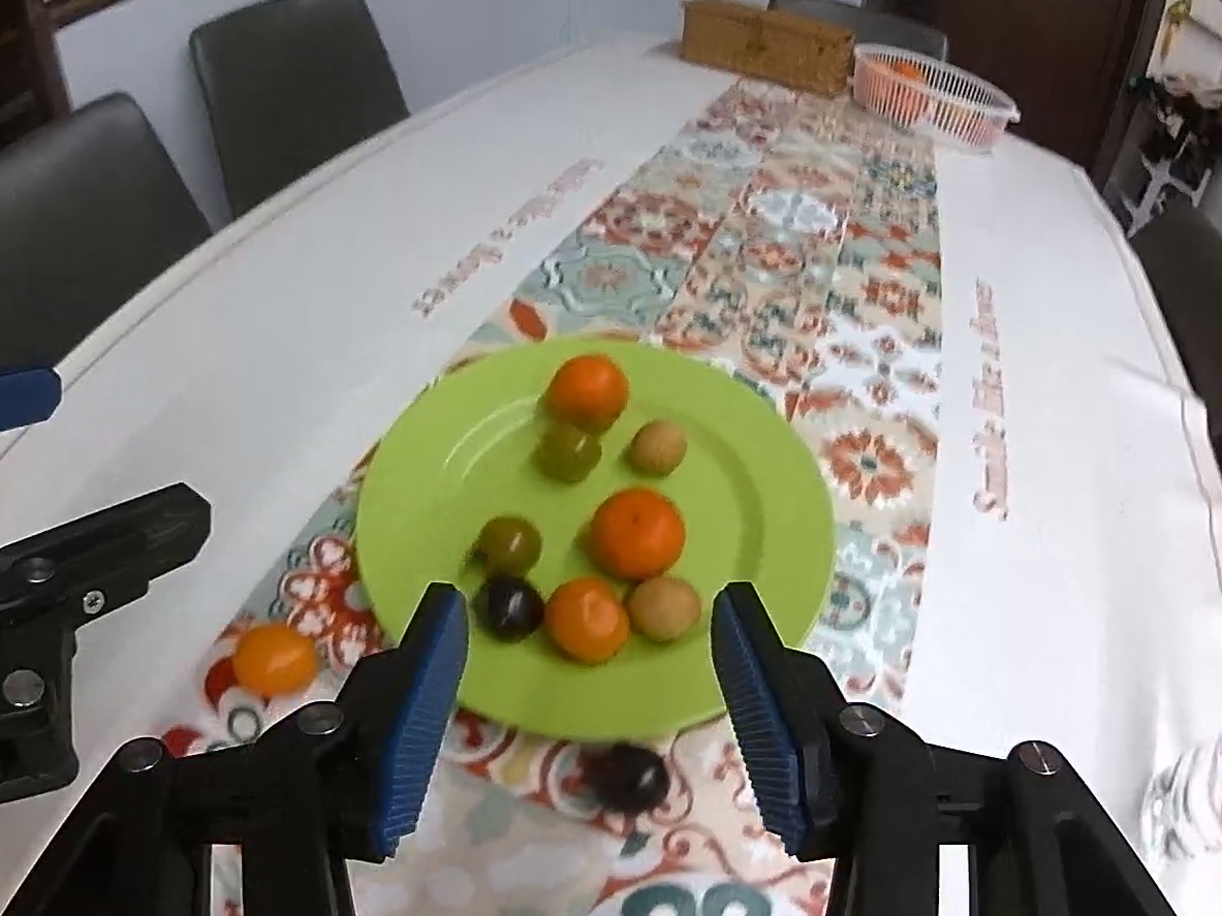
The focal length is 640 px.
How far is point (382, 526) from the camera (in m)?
0.278
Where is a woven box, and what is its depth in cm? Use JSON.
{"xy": [726, 34], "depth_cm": 81.3}
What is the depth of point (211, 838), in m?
0.060
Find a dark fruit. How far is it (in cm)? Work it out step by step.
Position in the image: (508, 607)
Edges: (481, 590), (537, 627)
Apparent size = sqrt((537 - 481)**2 + (627 - 590)**2) = 67 px
Physical size ~ 2.7 cm
Distance = focal length * physical size / apparent size = 640 * 2.7 / 67 = 25.8 cm
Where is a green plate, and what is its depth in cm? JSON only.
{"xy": [457, 463], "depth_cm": 31.7}
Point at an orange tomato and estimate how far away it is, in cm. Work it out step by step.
Position in the image: (634, 533)
Edges: (589, 534), (685, 534)
Apparent size = 685 - 589 = 96 px
Physical size ~ 4.1 cm
Distance = focal length * physical size / apparent size = 640 * 4.1 / 96 = 27.3 cm
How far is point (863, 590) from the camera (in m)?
0.282
